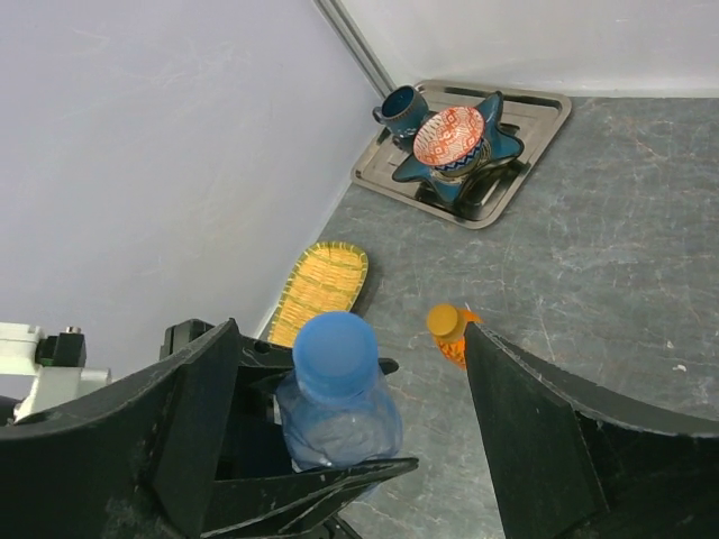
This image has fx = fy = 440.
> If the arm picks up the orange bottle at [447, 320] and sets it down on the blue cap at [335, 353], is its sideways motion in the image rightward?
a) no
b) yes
a)
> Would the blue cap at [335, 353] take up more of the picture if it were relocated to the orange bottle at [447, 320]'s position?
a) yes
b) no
b)
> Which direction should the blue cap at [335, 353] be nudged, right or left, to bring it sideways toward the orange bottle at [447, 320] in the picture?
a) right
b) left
a)
